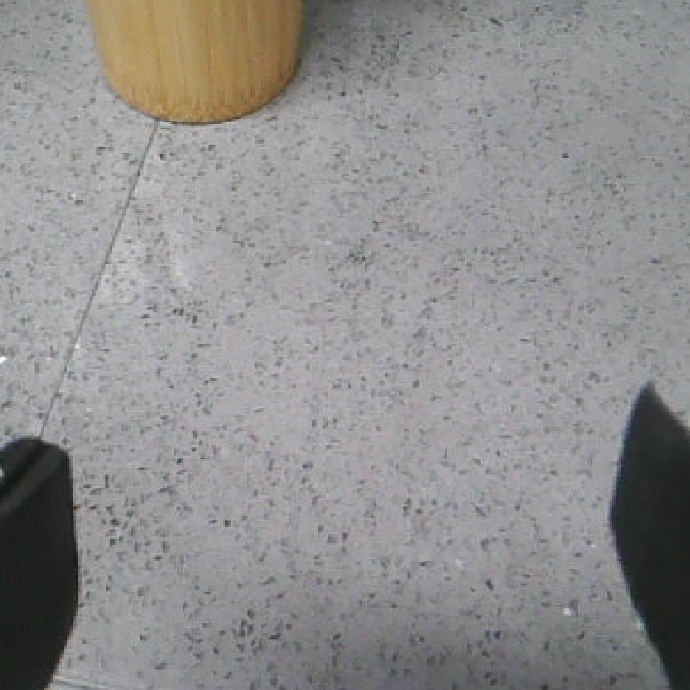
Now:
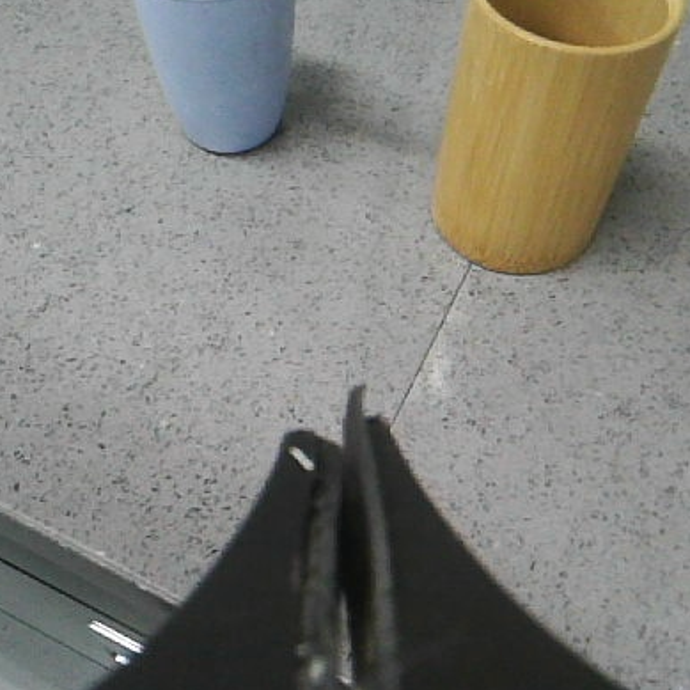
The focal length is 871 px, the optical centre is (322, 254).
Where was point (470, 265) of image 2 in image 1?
[157, 122]
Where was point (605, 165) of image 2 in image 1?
out of view
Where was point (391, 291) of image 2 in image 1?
[58, 174]
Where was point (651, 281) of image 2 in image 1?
[372, 100]
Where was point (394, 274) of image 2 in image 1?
[61, 151]
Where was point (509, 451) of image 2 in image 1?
[228, 335]
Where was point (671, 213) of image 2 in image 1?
[385, 19]
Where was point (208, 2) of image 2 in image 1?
out of view
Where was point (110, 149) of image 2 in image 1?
out of view
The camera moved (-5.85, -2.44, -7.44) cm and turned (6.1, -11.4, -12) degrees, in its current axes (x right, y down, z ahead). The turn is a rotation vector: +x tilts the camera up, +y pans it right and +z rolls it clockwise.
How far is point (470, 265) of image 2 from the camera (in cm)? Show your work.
In image 1: (157, 122)
Lens distortion: small
With the camera's turn undone = (157, 122) rotated by (-6.1, 11.4, 12) degrees = (353, 204)
Disparity in x = 353 − 470 = -117 px
Pixels from centre = 353 − 322 = 31 px
Depth = (focal length × move right − pixels from centre × move ahead) ÷ disparity = (871 × (-5.85) − 31 × (-7.44)) ÷ (-117) = (-5095.35 − (-230.64)) ÷ (-117) = -4864.71 ÷ (-117) = 41.6 cm
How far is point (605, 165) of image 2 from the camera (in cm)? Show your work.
In image 1: out of view, so can't triangulate
Depth ≈ 36.4 cm
